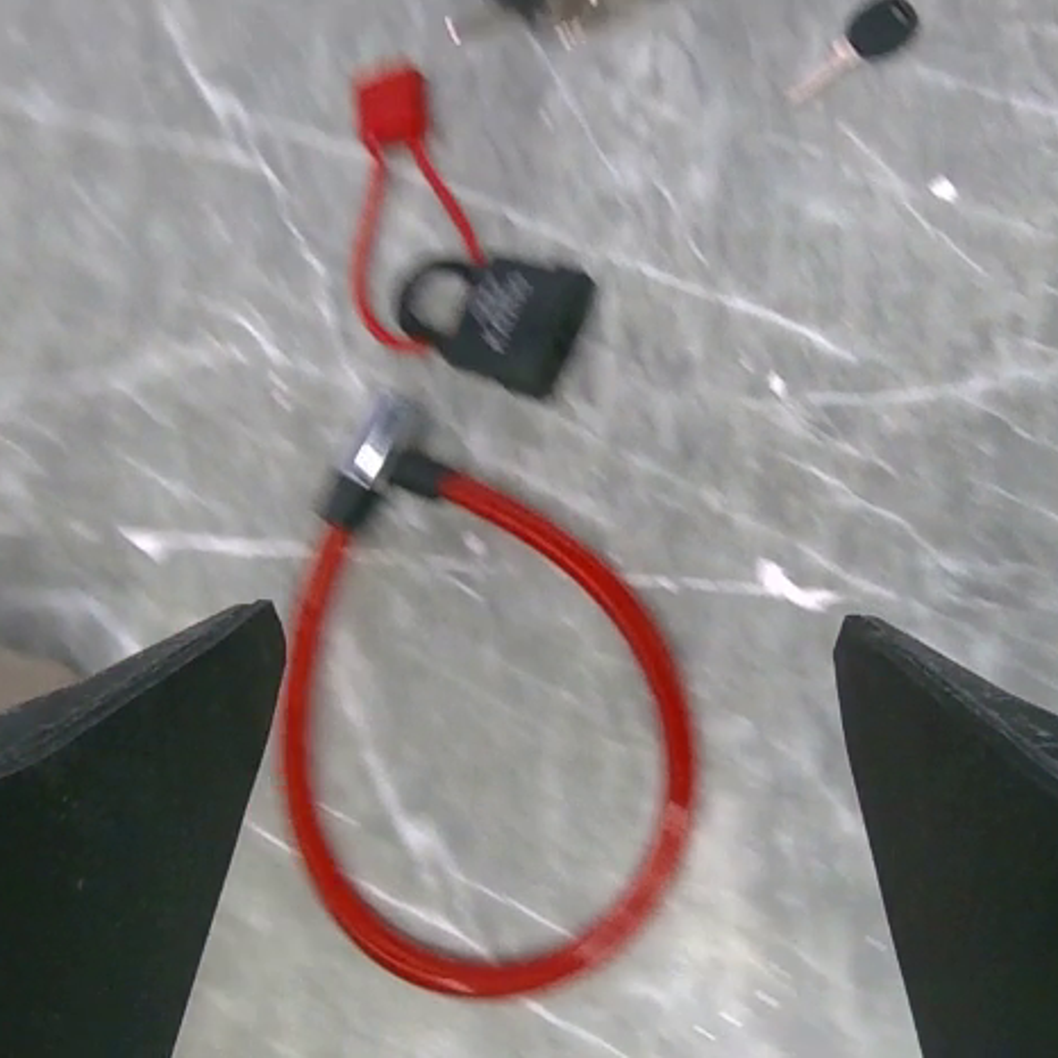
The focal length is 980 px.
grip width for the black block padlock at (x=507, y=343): 5.1cm
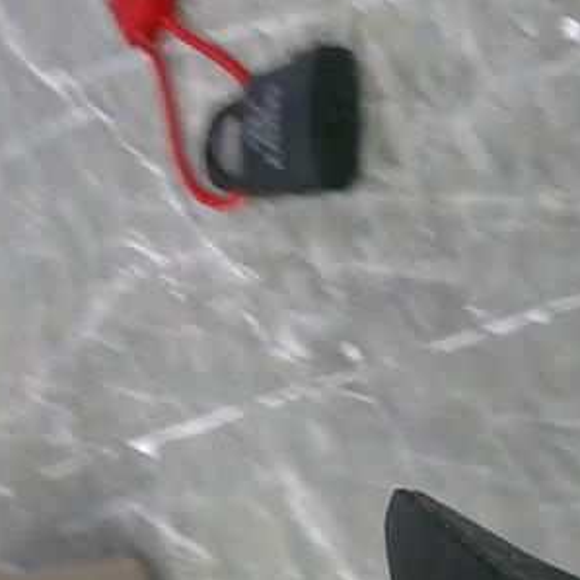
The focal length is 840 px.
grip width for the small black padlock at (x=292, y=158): 5.0cm
